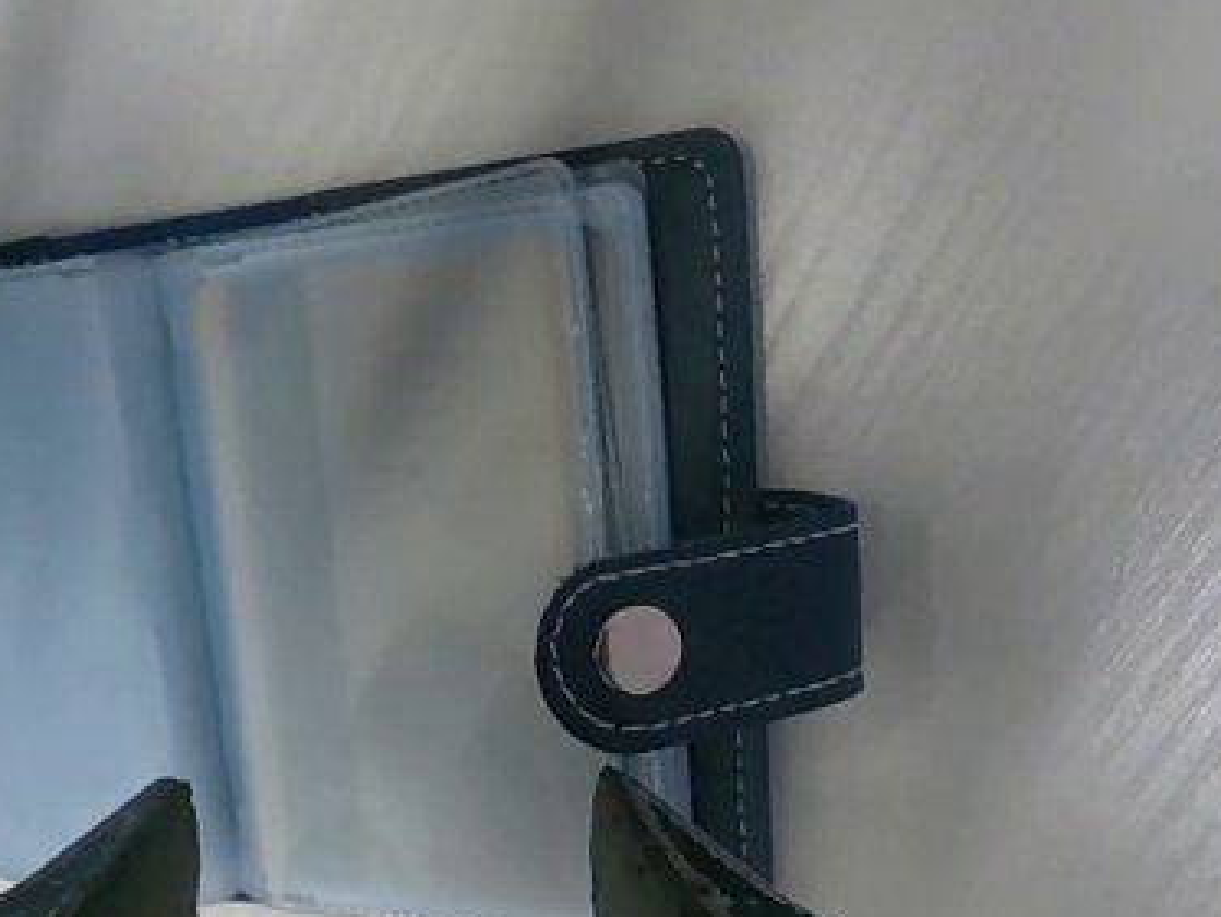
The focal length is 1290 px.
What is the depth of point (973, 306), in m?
0.14
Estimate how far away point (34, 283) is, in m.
0.19
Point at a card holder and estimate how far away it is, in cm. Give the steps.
Location: (227, 496)
Edge pixels: (270, 209), (387, 916)
Apparent size = sqrt((387 - 270)^2 + (916 - 209)^2) = 717 px
True size ≈ 10.2 cm
Depth = focal length * true size / apparent size = 1290 * 10.2 / 717 = 18.4 cm
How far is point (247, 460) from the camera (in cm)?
18.3
